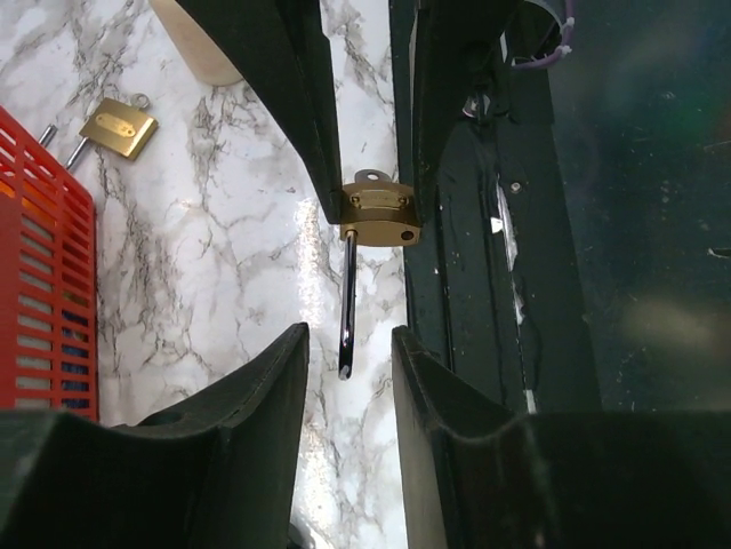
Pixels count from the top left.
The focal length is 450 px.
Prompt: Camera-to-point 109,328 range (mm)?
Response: 423 mm

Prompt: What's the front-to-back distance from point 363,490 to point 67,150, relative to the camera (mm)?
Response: 101 mm

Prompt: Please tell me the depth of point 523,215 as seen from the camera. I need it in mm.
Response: 431 mm

